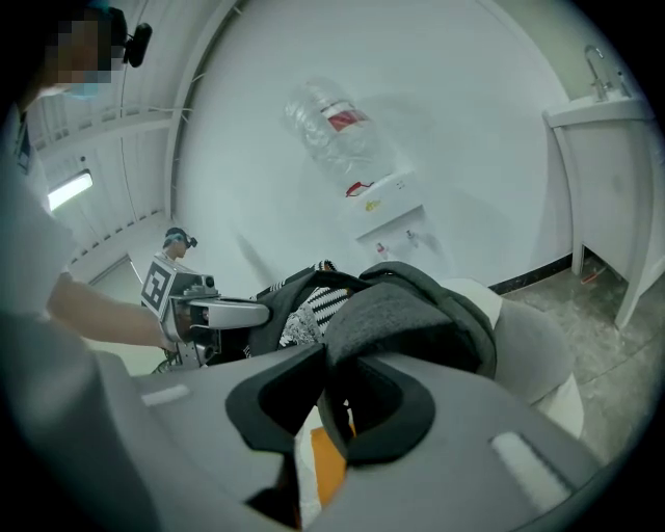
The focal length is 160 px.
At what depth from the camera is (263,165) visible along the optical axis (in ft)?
3.044

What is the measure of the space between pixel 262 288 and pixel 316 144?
5.303 feet

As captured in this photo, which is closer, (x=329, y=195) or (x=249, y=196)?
(x=329, y=195)

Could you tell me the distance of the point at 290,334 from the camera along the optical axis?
661 mm

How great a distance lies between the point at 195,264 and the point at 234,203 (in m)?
2.329

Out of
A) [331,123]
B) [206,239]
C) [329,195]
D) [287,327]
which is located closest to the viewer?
[331,123]

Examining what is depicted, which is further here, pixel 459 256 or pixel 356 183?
pixel 459 256

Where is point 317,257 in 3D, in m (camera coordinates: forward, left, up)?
(1.129, 0.108, 0.067)

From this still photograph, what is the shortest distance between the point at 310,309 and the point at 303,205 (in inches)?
25.12

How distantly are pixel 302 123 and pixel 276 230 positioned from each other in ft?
2.731

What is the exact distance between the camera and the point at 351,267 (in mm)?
1039

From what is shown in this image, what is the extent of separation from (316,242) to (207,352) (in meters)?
0.947

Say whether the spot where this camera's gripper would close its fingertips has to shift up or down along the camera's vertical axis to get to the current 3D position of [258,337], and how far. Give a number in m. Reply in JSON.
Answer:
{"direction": "down", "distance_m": 0.037}

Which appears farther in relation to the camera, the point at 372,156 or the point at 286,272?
the point at 286,272

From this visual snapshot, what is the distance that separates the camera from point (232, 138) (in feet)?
2.971

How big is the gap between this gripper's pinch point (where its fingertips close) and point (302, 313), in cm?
68.6

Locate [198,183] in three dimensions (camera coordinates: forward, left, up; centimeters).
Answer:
(137.9, 155.7, 97.1)

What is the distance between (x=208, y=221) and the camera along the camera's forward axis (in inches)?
64.59

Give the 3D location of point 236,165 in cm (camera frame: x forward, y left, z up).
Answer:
(102.4, 77.4, 81.3)

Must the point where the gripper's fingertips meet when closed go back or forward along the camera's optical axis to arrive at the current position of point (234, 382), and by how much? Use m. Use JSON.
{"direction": "back", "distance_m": 0.057}

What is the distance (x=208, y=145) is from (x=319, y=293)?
1.722 m

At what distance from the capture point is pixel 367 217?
0.492m

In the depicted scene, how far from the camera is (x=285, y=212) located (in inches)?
41.40

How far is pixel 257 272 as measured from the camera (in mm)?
1623

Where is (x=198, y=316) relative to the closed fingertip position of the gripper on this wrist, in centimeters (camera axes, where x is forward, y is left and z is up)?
(4.9, 15.8, -0.9)

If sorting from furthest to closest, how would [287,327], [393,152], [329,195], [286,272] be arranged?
1. [286,272]
2. [329,195]
3. [287,327]
4. [393,152]

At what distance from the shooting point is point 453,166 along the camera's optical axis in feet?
1.694
